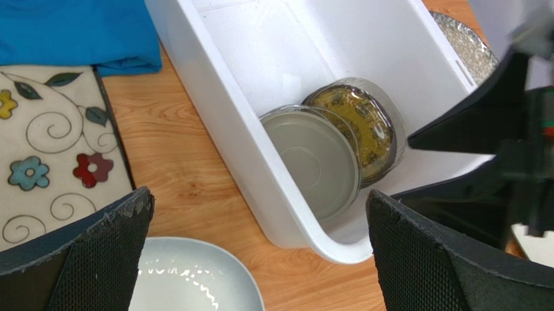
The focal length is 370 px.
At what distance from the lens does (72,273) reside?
0.085 meters

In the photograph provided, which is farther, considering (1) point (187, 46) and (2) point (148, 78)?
(2) point (148, 78)

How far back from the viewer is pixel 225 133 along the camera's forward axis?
0.397 metres

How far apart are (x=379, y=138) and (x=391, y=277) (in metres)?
0.434

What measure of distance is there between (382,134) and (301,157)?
0.482 ft

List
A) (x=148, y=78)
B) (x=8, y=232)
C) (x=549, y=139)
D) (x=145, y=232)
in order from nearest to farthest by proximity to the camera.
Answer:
1. (x=145, y=232)
2. (x=549, y=139)
3. (x=8, y=232)
4. (x=148, y=78)

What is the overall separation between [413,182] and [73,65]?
0.445 m

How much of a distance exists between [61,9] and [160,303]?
0.352m

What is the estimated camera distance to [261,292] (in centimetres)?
42.4

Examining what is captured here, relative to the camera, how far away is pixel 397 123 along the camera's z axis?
1.807ft

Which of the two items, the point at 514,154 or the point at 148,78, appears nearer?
the point at 514,154

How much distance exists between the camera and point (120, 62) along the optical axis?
43.6cm

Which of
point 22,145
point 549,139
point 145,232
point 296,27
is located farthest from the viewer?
point 296,27

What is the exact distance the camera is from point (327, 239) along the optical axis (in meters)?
0.313

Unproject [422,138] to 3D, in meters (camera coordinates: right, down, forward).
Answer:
(0.117, -0.014, 0.304)

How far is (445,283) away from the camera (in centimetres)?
8.7

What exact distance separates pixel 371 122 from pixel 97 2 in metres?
0.395

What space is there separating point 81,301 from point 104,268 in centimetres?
1.4

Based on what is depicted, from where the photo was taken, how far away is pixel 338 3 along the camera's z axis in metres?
0.590

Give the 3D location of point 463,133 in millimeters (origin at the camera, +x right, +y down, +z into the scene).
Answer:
(138, -16, 281)

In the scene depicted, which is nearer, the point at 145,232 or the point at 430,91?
the point at 145,232

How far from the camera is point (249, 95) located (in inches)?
19.91

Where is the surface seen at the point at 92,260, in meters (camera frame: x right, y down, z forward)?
(-0.048, 0.028, 0.095)
